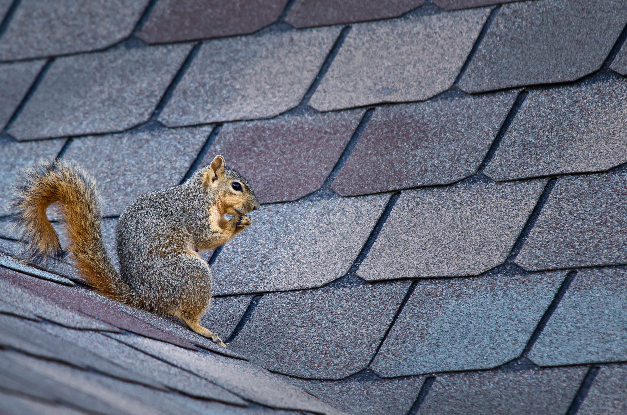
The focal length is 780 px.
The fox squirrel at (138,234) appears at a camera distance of 0.90 meters.
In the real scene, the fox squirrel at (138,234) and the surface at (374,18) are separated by 0.41 meters, point to point.
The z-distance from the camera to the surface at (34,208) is 0.88 meters.
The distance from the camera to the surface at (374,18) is 1.01 meters.
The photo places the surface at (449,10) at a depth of 0.99 meters.
